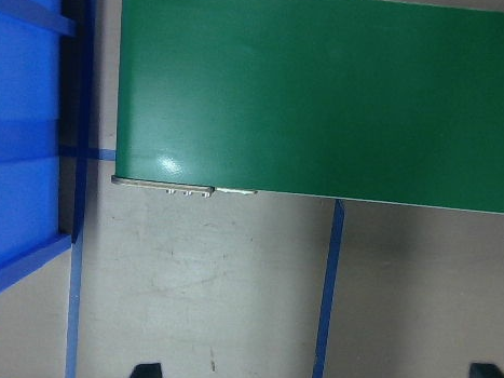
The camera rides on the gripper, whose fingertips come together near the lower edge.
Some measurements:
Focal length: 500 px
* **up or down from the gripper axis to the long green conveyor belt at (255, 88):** up
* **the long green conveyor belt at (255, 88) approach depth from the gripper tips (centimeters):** 23.4
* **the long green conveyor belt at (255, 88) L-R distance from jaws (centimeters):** left: 3.4
